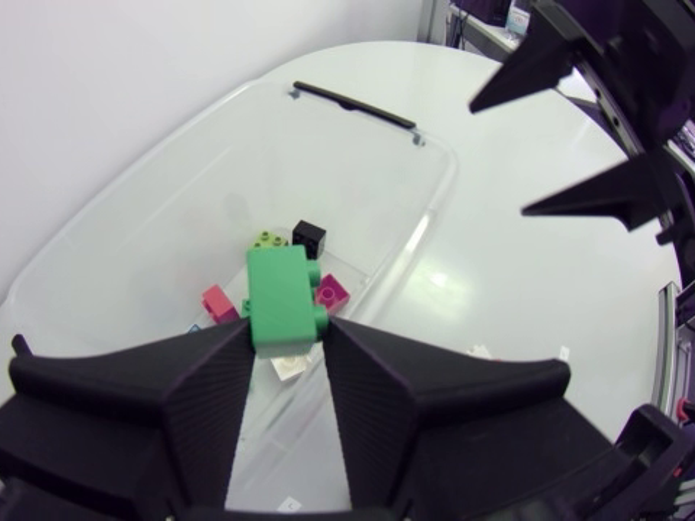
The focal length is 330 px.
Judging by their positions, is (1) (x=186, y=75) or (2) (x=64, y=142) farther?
(1) (x=186, y=75)

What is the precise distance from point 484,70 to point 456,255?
59.6 cm

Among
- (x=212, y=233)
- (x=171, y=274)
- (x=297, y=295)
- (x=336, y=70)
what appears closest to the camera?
(x=297, y=295)

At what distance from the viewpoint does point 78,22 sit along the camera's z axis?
0.723 ft

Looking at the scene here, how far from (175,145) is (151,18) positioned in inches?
12.56

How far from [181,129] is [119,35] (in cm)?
28.5

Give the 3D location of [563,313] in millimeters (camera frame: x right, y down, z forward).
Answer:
(284, 72, 357)

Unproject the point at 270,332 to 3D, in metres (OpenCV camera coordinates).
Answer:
(-0.022, 0.021, 0.091)

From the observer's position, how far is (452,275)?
1.215 ft

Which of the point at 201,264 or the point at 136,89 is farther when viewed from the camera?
the point at 136,89

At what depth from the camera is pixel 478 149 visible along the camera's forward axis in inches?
19.66

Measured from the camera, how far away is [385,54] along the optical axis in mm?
667

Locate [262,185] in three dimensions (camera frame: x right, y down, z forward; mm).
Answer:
(-85, -75, 318)

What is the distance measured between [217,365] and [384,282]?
0.104m

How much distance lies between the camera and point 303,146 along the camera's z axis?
0.280 m

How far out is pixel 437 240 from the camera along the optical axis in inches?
15.53

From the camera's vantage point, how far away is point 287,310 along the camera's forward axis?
0.095 meters

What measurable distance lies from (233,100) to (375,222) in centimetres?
16.6

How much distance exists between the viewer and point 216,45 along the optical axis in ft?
1.458

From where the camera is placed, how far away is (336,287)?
0.327 meters

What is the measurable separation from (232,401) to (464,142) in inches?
21.14

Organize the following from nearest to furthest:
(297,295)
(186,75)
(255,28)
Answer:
(297,295) → (186,75) → (255,28)

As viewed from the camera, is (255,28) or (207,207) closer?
(207,207)
